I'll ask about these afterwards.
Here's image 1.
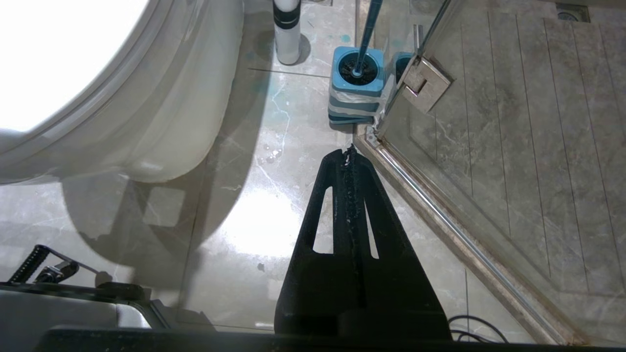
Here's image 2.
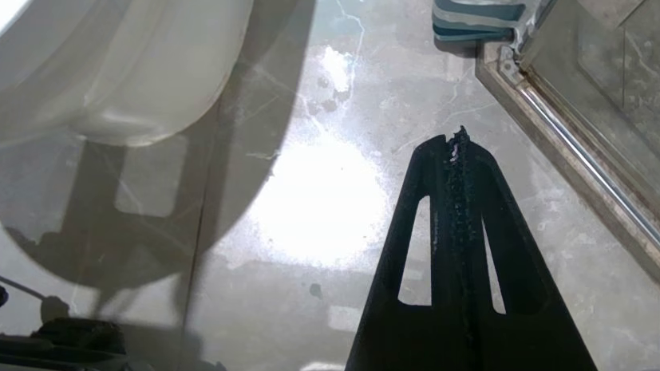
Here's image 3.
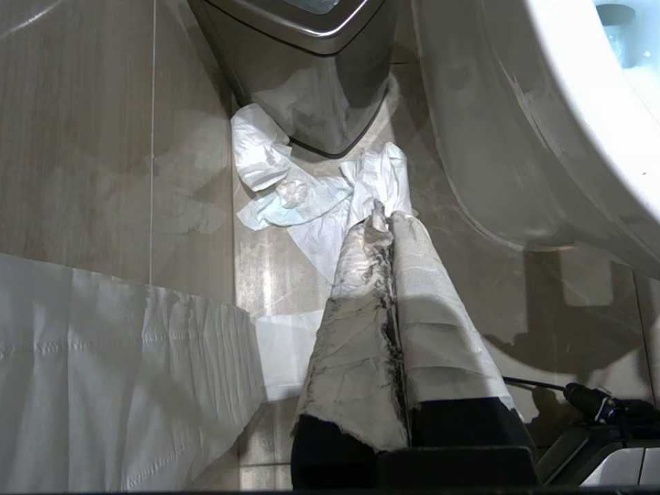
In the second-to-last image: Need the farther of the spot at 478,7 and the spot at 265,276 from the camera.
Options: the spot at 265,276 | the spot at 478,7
the spot at 265,276
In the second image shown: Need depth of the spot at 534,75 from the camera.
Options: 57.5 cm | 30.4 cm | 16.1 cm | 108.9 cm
57.5 cm
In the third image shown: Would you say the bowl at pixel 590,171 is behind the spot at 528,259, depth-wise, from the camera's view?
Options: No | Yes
No
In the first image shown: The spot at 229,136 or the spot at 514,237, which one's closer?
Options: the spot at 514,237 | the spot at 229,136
the spot at 514,237
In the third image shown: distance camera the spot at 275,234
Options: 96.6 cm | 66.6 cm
66.6 cm
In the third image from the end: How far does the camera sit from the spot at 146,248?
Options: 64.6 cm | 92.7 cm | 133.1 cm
64.6 cm
